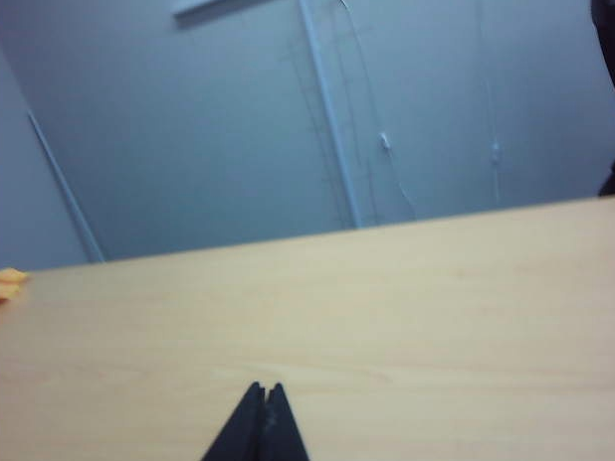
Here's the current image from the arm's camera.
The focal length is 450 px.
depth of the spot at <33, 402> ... 55.5 centimetres
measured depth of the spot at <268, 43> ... 200.0 centimetres
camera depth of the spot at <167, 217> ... 259.9 centimetres
